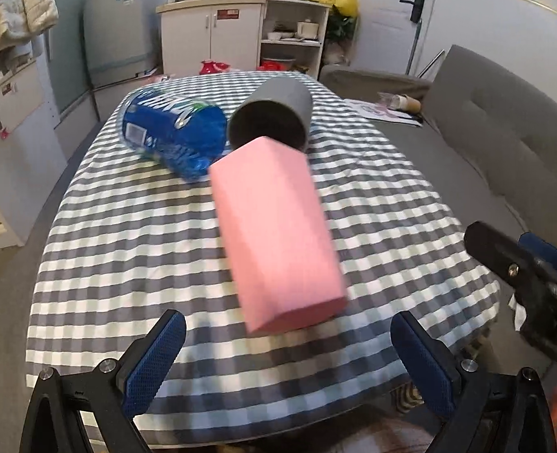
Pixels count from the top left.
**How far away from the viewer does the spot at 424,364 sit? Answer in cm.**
6.9 cm

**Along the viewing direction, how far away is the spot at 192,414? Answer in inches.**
3.7 in

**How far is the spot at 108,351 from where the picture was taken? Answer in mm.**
110 mm

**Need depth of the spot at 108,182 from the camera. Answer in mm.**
208 mm

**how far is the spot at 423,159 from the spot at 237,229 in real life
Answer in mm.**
788 mm

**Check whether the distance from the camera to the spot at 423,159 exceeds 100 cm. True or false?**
false

